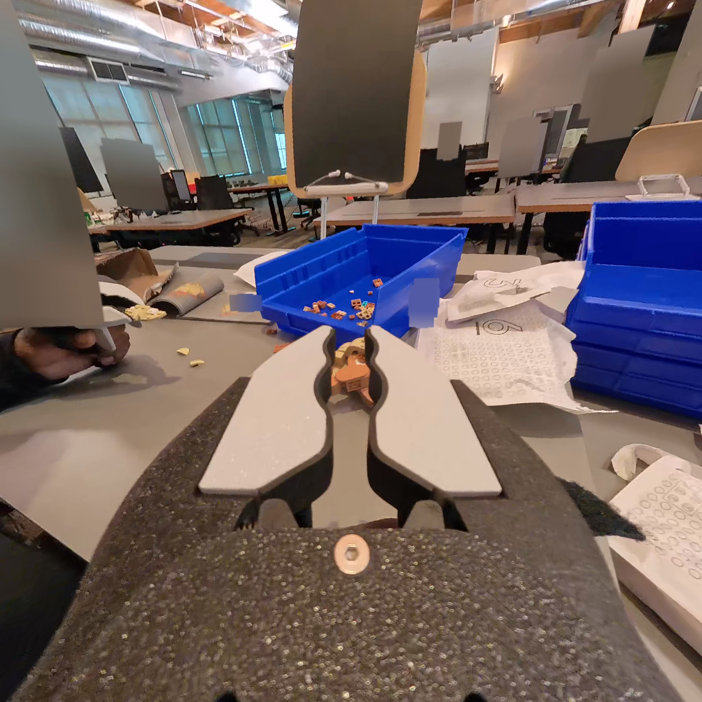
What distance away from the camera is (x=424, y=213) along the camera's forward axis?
180.7 cm

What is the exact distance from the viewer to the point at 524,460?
7.0 centimetres

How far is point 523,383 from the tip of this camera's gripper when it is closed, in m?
0.196

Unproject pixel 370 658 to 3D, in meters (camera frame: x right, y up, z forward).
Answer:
(0.003, -0.041, 0.039)

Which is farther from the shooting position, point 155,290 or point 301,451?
point 155,290

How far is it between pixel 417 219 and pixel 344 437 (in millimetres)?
1712

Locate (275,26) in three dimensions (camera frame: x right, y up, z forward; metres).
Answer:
(-1.028, 4.401, 3.990)

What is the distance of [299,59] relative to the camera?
656mm

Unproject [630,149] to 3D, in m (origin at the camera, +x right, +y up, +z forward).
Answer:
(1.264, 0.911, 1.330)

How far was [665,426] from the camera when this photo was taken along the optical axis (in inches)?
13.27

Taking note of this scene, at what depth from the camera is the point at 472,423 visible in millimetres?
80

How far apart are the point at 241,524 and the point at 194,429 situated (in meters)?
0.029

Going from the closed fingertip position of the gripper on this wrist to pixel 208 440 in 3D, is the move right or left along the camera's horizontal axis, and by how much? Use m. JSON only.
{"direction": "left", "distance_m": 0.035}

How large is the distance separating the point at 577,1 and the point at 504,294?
23.368ft

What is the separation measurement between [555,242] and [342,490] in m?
2.318

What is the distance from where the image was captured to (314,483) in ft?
0.236

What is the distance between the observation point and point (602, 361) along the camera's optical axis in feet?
1.158

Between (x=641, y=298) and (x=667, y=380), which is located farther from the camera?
(x=641, y=298)

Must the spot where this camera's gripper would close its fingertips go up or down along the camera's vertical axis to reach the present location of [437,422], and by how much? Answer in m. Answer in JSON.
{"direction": "down", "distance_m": 0.029}

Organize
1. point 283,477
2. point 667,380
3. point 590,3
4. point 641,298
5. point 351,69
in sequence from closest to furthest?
1. point 283,477
2. point 667,380
3. point 641,298
4. point 351,69
5. point 590,3

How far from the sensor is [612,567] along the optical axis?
0.176 meters

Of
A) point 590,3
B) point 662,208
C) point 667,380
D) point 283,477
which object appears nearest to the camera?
point 283,477

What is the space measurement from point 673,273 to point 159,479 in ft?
2.338

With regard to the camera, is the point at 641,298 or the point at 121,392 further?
the point at 641,298

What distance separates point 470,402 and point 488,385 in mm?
203

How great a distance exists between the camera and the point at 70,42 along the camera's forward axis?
4115 mm

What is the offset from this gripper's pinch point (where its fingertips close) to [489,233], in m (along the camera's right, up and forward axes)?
(0.848, 0.706, 1.655)
